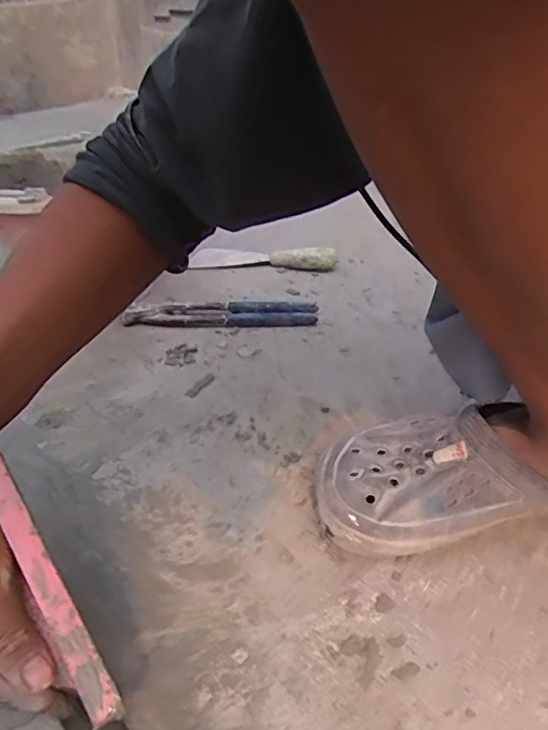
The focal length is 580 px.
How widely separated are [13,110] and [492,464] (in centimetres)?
228.6

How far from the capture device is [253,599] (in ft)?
1.24

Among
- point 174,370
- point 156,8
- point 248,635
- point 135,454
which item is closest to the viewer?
point 248,635

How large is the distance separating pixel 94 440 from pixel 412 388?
299mm

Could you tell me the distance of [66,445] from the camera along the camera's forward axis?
1.674ft

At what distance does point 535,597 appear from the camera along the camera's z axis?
369 millimetres

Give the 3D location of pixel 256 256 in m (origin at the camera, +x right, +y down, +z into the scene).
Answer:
(-0.024, -0.149, 0.795)

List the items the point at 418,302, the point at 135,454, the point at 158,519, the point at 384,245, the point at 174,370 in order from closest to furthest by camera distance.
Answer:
the point at 158,519 → the point at 135,454 → the point at 174,370 → the point at 418,302 → the point at 384,245

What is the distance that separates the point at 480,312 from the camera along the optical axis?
10.44 inches

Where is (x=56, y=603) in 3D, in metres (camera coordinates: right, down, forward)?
(-0.108, 0.119, 0.287)

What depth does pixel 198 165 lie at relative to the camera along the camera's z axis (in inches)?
12.92

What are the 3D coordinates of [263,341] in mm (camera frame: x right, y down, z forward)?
(-12, -26, 637)

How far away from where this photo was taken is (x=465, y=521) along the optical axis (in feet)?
1.27

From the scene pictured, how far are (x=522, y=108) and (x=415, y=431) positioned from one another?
296 mm

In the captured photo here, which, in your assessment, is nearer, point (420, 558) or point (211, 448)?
point (420, 558)

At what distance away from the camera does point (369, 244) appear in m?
0.81

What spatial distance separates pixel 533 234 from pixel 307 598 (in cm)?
27.4

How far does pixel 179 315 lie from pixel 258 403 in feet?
0.59

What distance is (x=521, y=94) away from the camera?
16.7 centimetres

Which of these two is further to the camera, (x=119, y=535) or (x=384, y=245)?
(x=384, y=245)

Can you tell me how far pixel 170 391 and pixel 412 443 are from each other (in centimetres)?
25.6

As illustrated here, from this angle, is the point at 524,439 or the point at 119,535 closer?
the point at 524,439

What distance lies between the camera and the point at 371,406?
53.5cm
